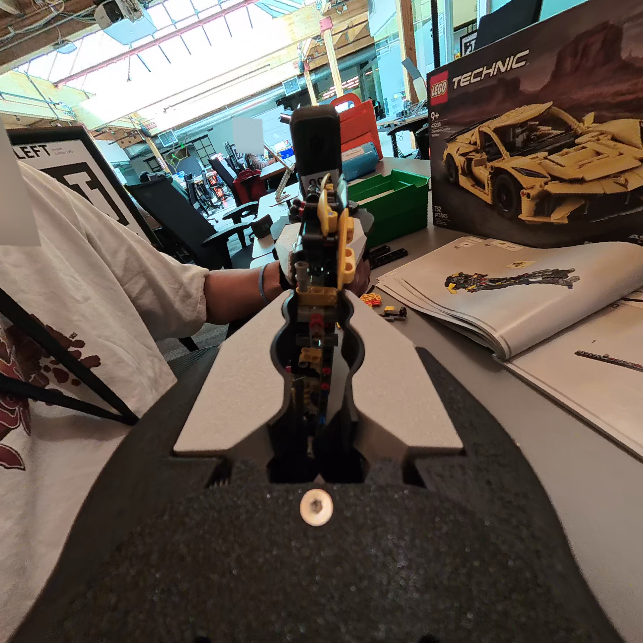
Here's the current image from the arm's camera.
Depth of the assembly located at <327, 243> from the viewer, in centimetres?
12.2 centimetres or so.
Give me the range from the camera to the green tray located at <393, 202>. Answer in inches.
21.7 inches or so.
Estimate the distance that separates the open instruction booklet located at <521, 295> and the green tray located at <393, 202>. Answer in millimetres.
Roughly 340 millimetres.
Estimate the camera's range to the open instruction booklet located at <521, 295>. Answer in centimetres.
It's 30.0 centimetres away.
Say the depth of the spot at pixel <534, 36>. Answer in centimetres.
Looks like 31.1 centimetres.
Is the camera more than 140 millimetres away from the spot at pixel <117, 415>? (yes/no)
Yes.
